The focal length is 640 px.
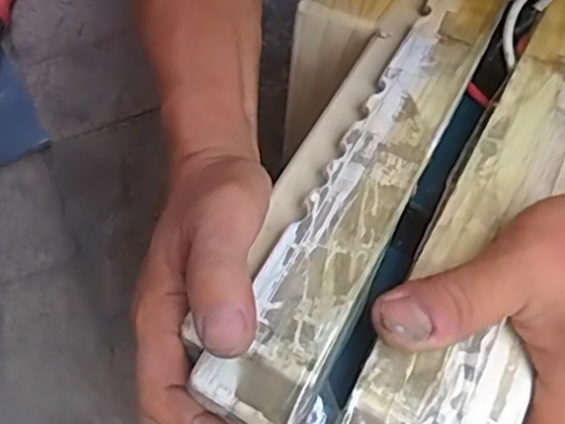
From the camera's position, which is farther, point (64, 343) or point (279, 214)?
point (64, 343)

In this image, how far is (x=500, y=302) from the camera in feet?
0.796

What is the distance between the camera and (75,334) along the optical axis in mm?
413

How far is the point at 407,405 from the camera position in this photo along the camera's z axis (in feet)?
0.773

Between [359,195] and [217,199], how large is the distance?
0.065 meters

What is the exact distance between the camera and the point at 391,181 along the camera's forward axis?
286mm

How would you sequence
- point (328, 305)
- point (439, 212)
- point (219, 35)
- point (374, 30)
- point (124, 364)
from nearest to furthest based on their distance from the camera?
point (328, 305), point (439, 212), point (219, 35), point (374, 30), point (124, 364)

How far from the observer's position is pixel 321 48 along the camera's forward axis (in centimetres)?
38.4

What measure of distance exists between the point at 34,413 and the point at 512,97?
316 millimetres

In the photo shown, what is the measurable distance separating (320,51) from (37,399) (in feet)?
0.896

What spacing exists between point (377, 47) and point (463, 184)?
10.0 centimetres

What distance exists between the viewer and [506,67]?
32.7cm

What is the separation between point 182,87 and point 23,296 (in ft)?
0.695

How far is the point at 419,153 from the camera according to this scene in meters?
0.295

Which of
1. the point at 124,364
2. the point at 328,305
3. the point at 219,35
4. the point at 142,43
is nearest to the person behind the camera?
the point at 328,305

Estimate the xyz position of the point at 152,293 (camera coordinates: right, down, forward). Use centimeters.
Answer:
(-5.5, 3.3, 26.6)

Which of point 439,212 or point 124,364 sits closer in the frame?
point 439,212

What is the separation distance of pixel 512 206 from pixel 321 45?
152 millimetres

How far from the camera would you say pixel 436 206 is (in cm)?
28.1

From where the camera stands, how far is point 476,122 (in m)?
0.307

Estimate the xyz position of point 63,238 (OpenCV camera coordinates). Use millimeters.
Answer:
(-159, 20, 449)

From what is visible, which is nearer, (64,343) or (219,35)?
(219,35)

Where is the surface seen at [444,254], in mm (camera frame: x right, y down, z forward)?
(60, 15, 267)
